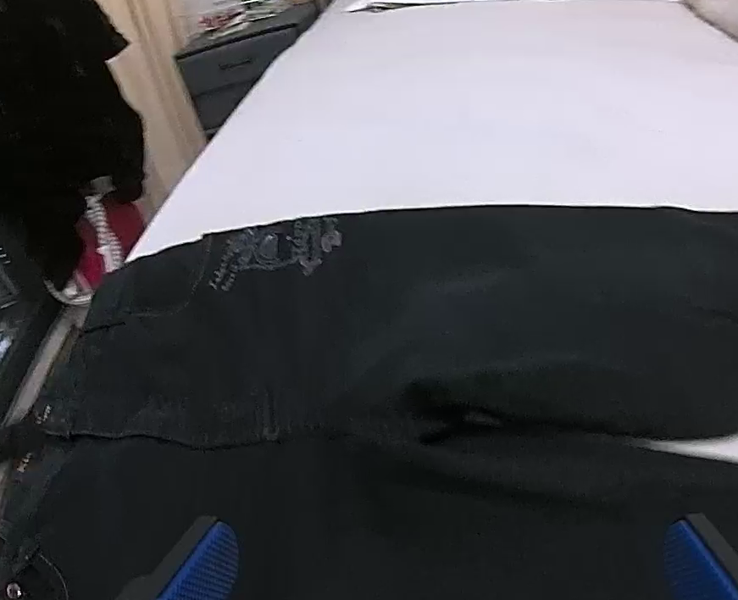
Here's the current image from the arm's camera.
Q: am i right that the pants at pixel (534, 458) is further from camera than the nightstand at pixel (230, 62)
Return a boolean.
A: false
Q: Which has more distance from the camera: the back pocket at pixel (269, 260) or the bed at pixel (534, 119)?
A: the bed
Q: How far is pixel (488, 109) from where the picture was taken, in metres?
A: 0.596 m
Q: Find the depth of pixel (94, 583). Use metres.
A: 0.219 m
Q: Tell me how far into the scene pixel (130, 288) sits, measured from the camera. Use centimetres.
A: 39.1 cm
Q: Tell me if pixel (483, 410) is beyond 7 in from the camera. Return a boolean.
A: true
